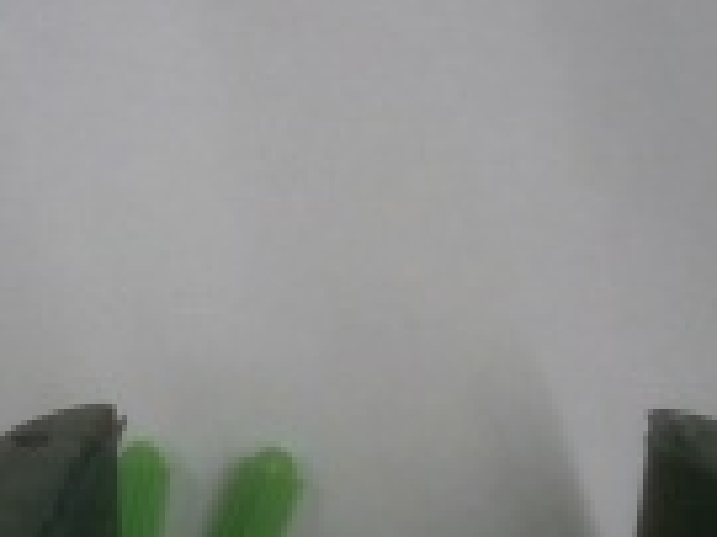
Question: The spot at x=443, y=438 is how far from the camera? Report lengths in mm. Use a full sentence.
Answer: The photo places the spot at x=443, y=438 at a depth of 121 mm.

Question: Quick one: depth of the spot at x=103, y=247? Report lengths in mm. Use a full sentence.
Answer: From the viewpoint of this photo, the spot at x=103, y=247 is 124 mm away.

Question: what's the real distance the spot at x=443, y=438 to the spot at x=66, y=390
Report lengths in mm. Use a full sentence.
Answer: The distance separating the spot at x=443, y=438 and the spot at x=66, y=390 is roughly 40 mm.

